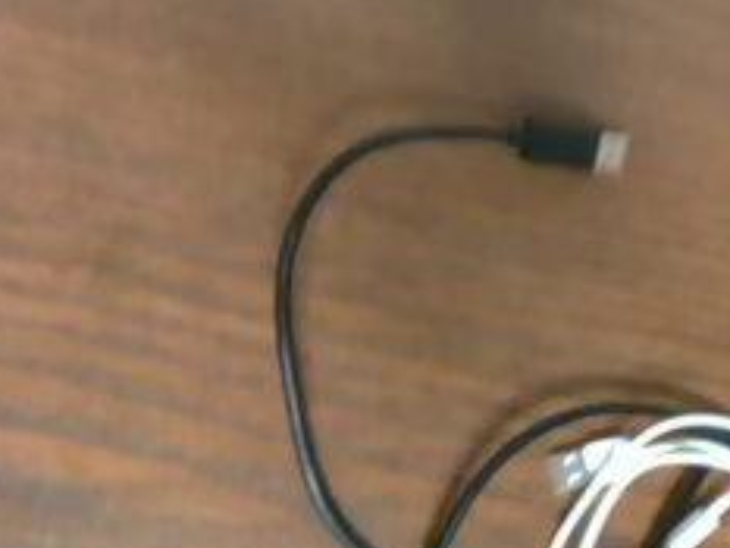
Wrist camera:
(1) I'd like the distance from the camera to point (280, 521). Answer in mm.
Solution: 313mm
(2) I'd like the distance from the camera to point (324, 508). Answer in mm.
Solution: 313mm
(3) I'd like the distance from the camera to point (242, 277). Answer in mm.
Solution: 330mm
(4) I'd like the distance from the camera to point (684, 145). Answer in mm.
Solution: 354mm
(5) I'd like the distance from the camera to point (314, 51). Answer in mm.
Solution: 351mm
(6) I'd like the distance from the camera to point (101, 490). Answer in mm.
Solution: 312mm
